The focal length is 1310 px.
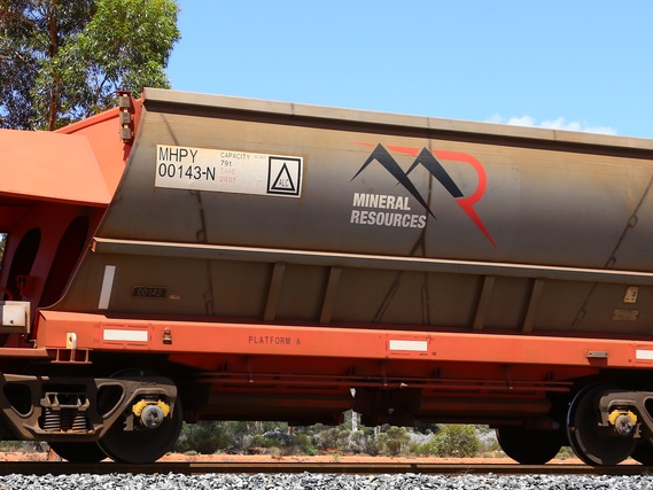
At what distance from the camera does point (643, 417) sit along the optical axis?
15.2 metres

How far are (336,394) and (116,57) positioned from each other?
13.4 m

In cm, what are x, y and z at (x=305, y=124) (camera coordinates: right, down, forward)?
(-22, -129, 1417)

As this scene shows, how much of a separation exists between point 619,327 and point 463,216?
2.60 meters

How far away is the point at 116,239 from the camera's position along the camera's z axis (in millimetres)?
13217

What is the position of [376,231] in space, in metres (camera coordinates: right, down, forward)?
(0.55, -0.15, 14.27)

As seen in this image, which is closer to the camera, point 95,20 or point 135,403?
point 135,403

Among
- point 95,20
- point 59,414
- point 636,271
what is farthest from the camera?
point 95,20

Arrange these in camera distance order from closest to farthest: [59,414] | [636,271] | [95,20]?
[59,414] → [636,271] → [95,20]

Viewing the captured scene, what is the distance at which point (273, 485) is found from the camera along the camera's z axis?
11733 mm

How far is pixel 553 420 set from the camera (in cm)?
1576

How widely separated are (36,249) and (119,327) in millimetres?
2000

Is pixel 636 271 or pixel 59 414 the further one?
pixel 636 271

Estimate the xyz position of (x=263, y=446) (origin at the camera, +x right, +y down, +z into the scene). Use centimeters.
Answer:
(-133, 425, 2732)

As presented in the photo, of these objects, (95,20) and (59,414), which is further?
(95,20)

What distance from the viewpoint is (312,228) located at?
1404cm

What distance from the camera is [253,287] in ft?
45.7

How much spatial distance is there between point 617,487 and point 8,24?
1832cm

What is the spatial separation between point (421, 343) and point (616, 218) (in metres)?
2.95

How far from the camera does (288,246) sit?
1397cm

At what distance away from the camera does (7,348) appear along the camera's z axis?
1299 centimetres

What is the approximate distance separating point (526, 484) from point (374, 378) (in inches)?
104

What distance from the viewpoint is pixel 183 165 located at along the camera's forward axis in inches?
529
